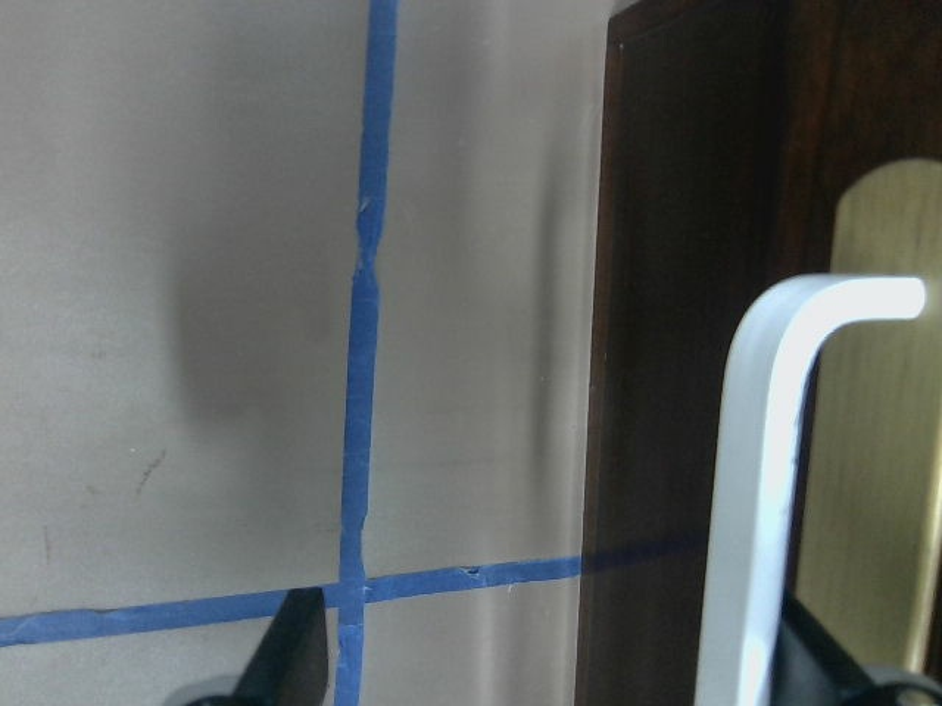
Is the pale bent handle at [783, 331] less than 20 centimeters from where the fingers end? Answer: Yes.
